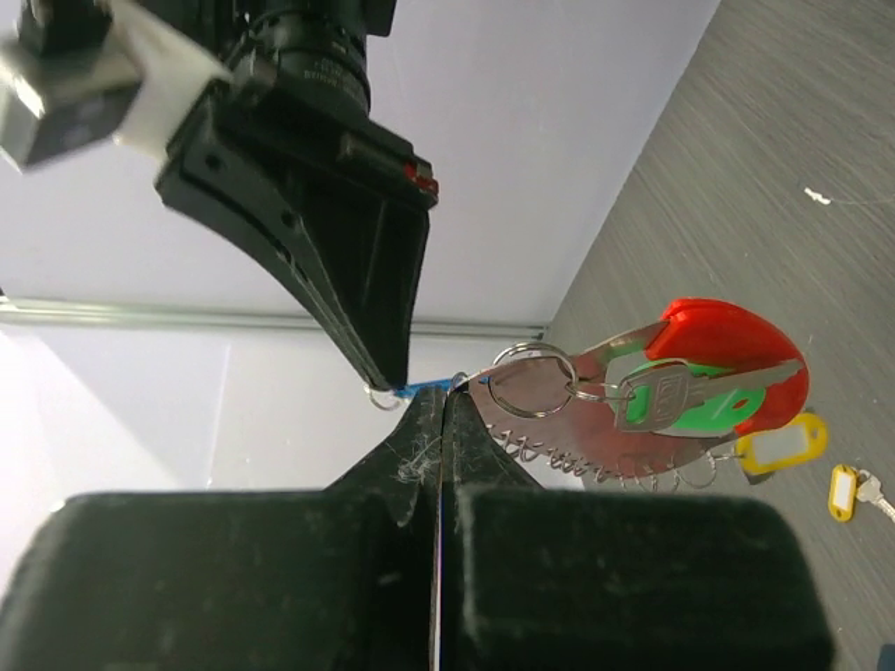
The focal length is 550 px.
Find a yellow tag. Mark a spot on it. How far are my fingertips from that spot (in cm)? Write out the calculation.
Where the fingertips would meet: pixel (440, 400), depth ≈ 14.9 cm
Yellow tag: pixel (843, 482), depth ≈ 45.4 cm
Ahead = object depth − fingertip depth = 45.4 − 14.9 = 30.5 cm
Right of the fingertips ≈ 33.4 cm
Down from the fingertips ≈ 10.5 cm
Total distance = √(ahead² + right² + down²) = √(30.5² + 33.4² + 10.5²) = 46.4 cm
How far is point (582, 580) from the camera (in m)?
0.032
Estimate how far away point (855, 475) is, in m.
0.447
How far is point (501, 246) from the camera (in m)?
0.934
